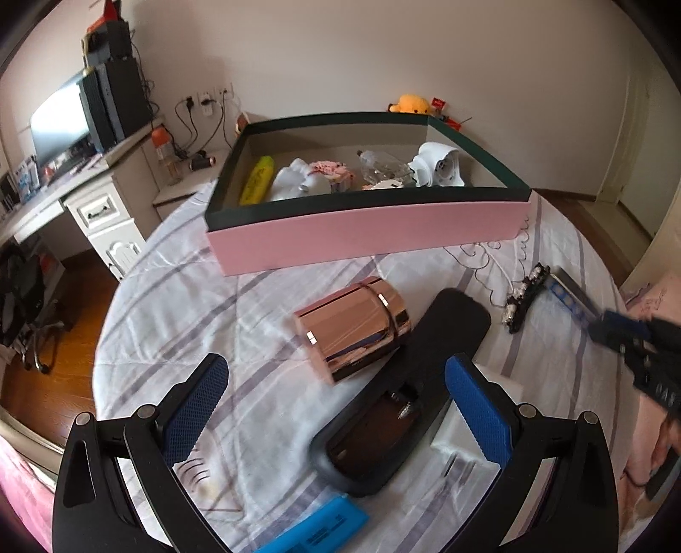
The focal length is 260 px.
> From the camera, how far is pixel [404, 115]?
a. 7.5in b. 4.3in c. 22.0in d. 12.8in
d.
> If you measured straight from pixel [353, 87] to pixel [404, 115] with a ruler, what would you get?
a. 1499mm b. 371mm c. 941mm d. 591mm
c.
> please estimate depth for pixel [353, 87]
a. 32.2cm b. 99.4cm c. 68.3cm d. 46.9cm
b.
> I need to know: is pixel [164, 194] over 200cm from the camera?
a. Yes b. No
b.
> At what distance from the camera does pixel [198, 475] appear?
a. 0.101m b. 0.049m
a.
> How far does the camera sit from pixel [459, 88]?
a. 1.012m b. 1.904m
a.
